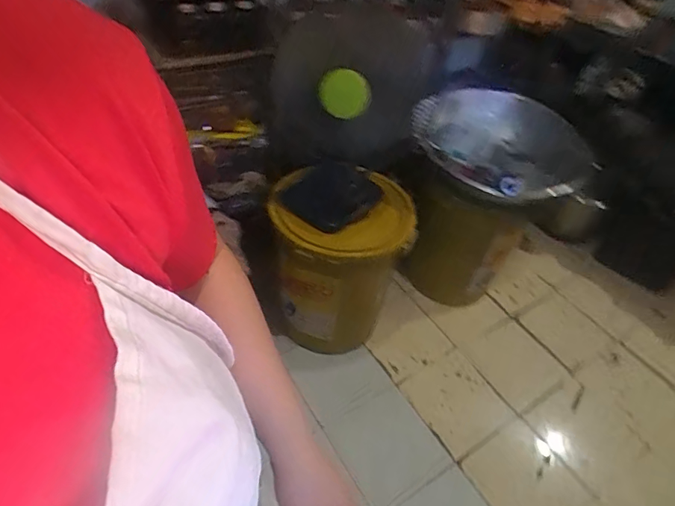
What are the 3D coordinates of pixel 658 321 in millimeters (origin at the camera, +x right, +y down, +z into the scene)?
(1752, 373, 2381)

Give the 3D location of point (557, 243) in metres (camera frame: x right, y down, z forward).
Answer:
(1.162, -0.049, 2.304)

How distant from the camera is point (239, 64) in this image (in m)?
1.360

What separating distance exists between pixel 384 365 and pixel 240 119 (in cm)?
101.4

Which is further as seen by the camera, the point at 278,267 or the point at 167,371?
the point at 278,267

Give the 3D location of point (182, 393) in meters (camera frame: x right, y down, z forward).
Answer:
(-0.067, 0.061, 0.189)

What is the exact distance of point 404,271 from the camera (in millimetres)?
2202

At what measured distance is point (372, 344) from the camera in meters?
1.720

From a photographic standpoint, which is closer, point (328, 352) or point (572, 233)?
point (328, 352)

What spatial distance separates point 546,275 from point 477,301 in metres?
0.525

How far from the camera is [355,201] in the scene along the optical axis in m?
1.420

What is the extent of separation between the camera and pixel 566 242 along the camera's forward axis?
233.5 centimetres

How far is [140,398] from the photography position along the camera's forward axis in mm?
174

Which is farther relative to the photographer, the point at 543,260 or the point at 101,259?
the point at 543,260

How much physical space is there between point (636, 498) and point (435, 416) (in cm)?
74.8

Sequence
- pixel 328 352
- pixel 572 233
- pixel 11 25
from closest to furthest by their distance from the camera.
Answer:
pixel 11 25 < pixel 328 352 < pixel 572 233

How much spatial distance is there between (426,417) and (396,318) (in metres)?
0.419

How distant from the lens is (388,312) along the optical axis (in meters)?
1.806

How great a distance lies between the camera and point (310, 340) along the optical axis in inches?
59.93

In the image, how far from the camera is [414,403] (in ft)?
5.149

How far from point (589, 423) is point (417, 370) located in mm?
704

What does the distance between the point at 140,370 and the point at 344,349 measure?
1495 millimetres

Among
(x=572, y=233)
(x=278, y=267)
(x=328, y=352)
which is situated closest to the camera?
(x=278, y=267)
